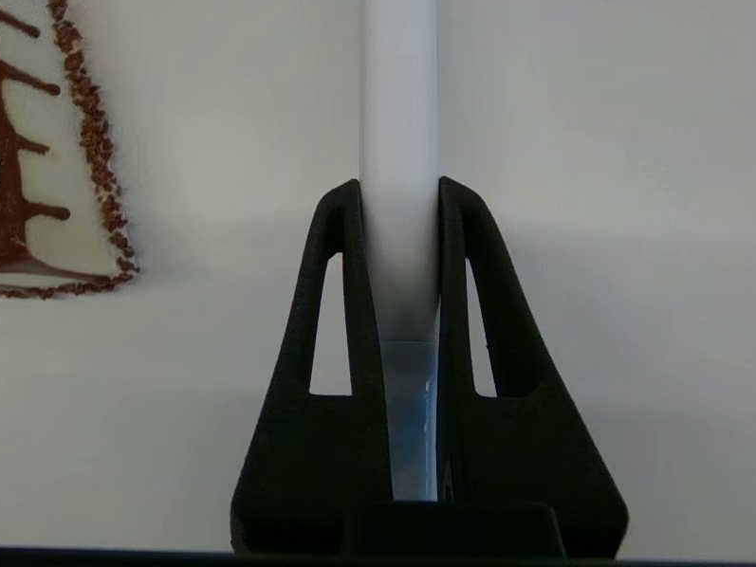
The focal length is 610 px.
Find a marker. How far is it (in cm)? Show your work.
Location: (397, 74)
Edges: (361, 192), (437, 192)
Span in the image = 437 - 361 = 76 px
Real span ≈ 1.7 cm
Distance = focal length * real span / span in the image = 610 * 1.7 / 76 = 13.6 cm
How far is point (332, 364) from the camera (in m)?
0.171
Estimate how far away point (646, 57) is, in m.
0.167
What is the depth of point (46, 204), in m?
0.152
